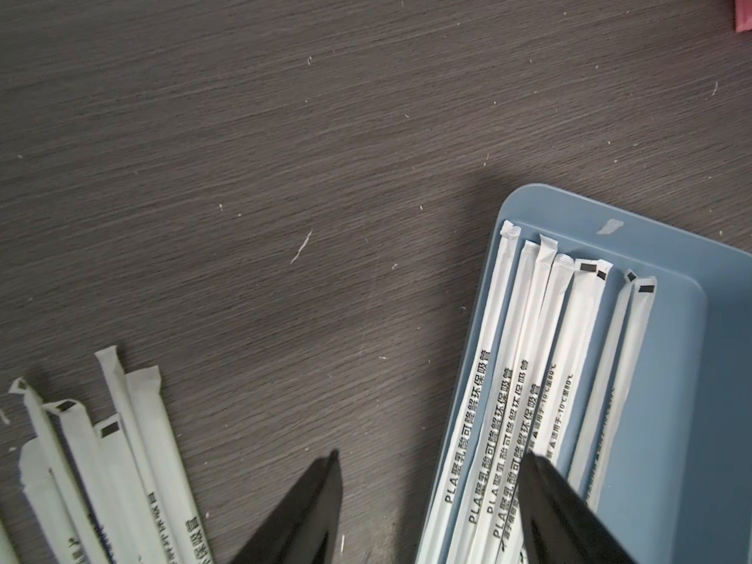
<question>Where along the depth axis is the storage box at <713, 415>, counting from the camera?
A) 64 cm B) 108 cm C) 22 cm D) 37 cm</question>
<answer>C</answer>
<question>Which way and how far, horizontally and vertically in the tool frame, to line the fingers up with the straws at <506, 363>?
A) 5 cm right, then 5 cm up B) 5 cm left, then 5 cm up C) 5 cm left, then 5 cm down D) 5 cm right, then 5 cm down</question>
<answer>D</answer>
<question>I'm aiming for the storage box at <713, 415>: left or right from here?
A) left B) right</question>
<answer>B</answer>
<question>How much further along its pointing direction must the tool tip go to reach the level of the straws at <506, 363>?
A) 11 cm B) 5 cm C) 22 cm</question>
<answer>A</answer>
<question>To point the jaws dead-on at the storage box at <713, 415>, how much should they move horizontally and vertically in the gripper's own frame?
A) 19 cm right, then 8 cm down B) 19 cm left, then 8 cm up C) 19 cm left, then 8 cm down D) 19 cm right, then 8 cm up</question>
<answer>A</answer>
